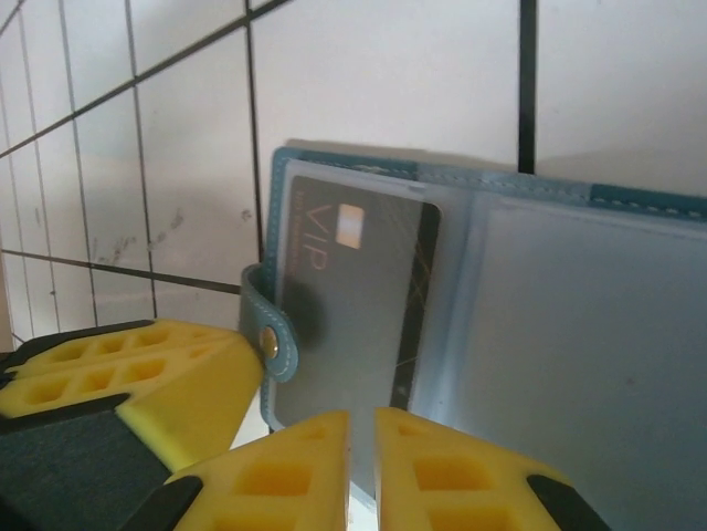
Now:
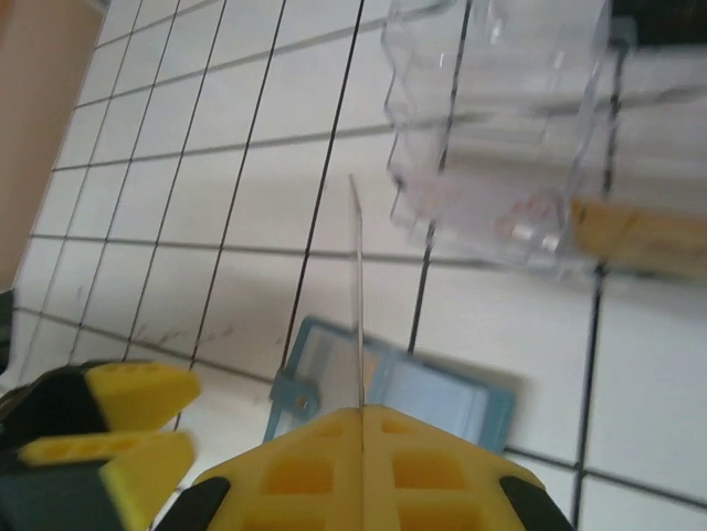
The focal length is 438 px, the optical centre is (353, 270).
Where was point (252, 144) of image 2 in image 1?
out of view
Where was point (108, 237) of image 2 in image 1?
[35, 132]
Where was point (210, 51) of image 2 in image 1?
out of view
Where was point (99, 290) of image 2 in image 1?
[50, 207]
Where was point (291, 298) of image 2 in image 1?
[243, 126]
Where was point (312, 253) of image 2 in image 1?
[255, 18]
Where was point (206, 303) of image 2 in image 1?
[142, 184]
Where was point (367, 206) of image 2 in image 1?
out of view
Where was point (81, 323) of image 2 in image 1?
[49, 256]
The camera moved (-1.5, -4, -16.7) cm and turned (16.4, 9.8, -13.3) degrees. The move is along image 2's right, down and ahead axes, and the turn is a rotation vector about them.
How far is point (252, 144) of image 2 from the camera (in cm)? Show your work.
In image 1: out of view, so can't triangulate
Estimated depth ≈ 40.4 cm
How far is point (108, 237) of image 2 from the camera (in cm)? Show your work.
In image 1: (35, 132)
Lens distortion: small
With the camera's turn undone = (35, 132) rotated by (-16.4, -9.8, 13.3) degrees = (-34, 169)
Disparity in x = -34 − 108 = -142 px
Pixels from centre = -34 − 353 = -387 px
Depth = (focal length × move right − pixels from centre × move ahead) / disparity = (438 × (-1.5) − (-387) × (-16.7)) / (-142) = (-657 − 6462.9) / (-142) = -7119.9 / (-142) = 50.1 cm
